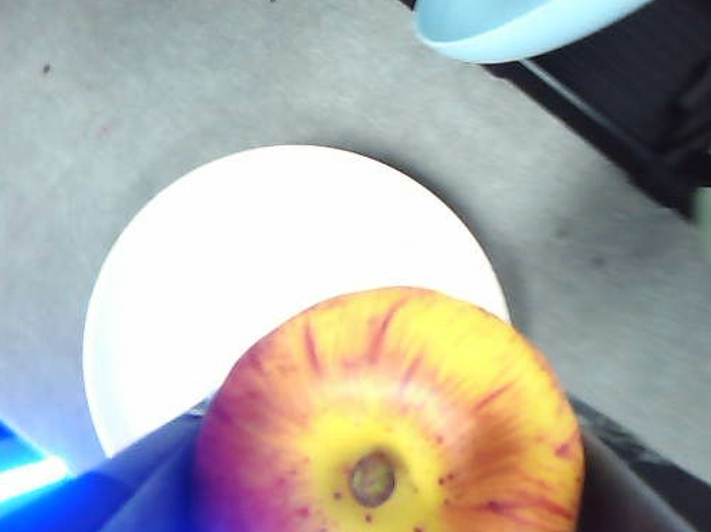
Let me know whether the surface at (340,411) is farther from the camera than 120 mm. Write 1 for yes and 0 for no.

0

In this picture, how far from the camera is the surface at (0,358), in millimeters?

The depth is 340 mm.

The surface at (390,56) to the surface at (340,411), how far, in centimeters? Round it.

Around 28 cm.

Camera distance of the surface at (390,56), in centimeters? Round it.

The depth is 34 cm.

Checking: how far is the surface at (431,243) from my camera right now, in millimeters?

Somewhere near 319 mm.

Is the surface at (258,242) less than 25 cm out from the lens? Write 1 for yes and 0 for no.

0

